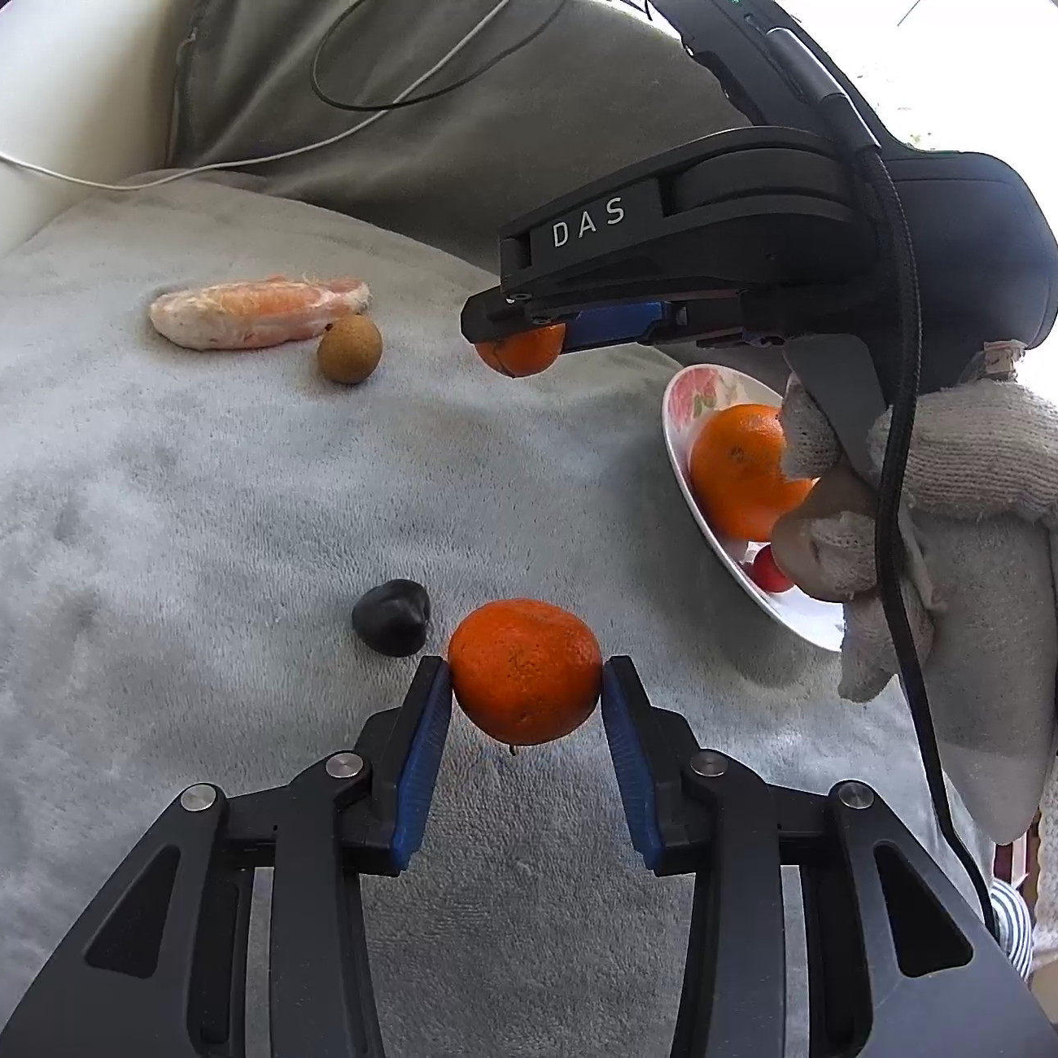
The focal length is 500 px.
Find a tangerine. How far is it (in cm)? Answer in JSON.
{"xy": [525, 701], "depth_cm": 11.2}
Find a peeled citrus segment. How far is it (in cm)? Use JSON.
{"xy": [256, 312], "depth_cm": 16.8}
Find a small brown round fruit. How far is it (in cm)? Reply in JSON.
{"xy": [350, 348], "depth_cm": 18.2}
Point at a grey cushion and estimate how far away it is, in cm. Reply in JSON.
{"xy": [130, 530], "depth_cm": 12.7}
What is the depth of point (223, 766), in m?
0.110
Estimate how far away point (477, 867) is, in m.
0.123
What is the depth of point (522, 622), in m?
0.120
